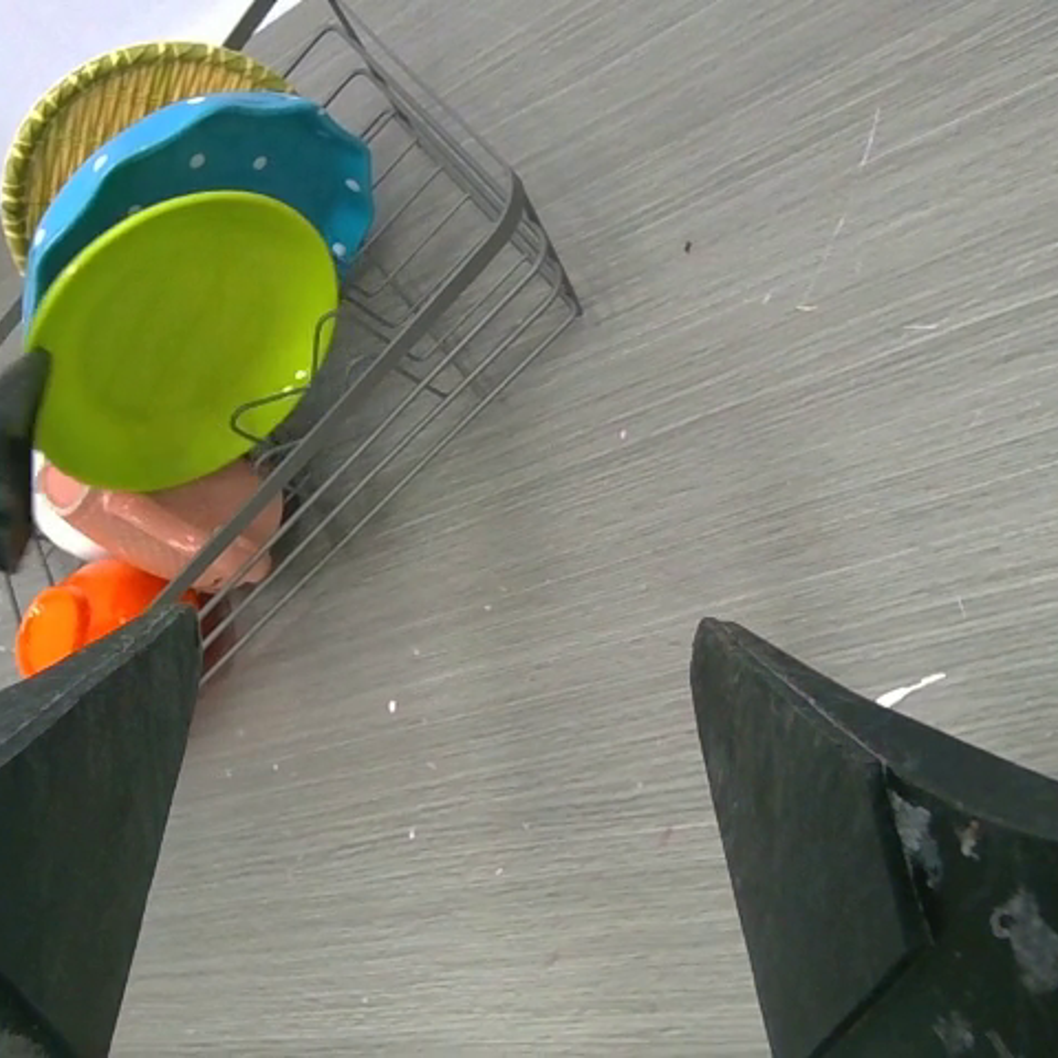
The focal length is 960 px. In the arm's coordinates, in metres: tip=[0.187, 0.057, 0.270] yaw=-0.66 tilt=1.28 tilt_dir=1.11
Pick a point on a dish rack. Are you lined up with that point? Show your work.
Dish rack: pixel (395, 413)
Where the gripper would land, going straight down: (838, 767)
Offset right in the image ≈ -0.203 m
Offset up in the image ≈ 0.197 m
Image right, in the arm's axes = (cos(yaw), sin(yaw)) = (cos(-0.66), sin(-0.66)) = (0.790, -0.613)
Image up, in the arm's axes = (-sin(yaw), cos(yaw)) = (0.613, 0.790)
Move = offset right · image right + offset up · image up = -0.203 · (0.790, -0.613) + 0.197 · (0.613, 0.790) = (-0.040, 0.280) m
New position = tip + move = (0.187, 0.057) + (-0.040, 0.280) = (0.147, 0.337) m
Distance to move = √((-0.040)² + 0.280²) = 0.283 m
Lined up (within 0.02 m)? 0.283 ≥ 0.02, so no
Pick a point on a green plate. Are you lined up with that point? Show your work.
Green plate: pixel (181, 309)
Where the gripper would land, going straight down: (838, 767)
Offset right in the image ≈ -0.206 m
Offset up in the image ≈ 0.187 m
Image right, in the arm's axes = (cos(yaw), sin(yaw)) = (cos(-0.66), sin(-0.66)) = (0.790, -0.613)
Image up, in the arm's axes = (-sin(yaw), cos(yaw)) = (0.613, 0.790)
Move = offset right · image right + offset up · image up = -0.206 · (0.790, -0.613) + 0.187 · (0.613, 0.790) = (-0.048, 0.274) m
New position = tip + move = (0.187, 0.057) + (-0.048, 0.274) = (0.139, 0.331) m
Distance to move = √((-0.048)² + 0.274²) = 0.278 m
Lined up (within 0.02 m)? 0.278 ≥ 0.02, so no
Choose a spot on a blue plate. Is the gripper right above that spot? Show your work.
Blue plate: pixel (234, 142)
Where the gripper would land, going straight down: (838, 767)
Offset right in the image ≈ -0.188 m
Offset up in the image ≈ 0.268 m
Image right, in the arm's axes = (cos(yaw), sin(yaw)) = (cos(-0.66), sin(-0.66)) = (0.790, -0.613)
Image up, in the arm's axes = (-sin(yaw), cos(yaw)) = (0.613, 0.790)
Move = offset right · image right + offset up · image up = -0.188 · (0.790, -0.613) + 0.268 · (0.613, 0.790) = (0.016, 0.327) m
New position = tip + move = (0.187, 0.057) + (0.016, 0.327) = (0.203, 0.384) m
Distance to move = √(0.016² + 0.327²) = 0.327 m
Lined up (within 0.02 m)? 0.327 ≥ 0.02, so no
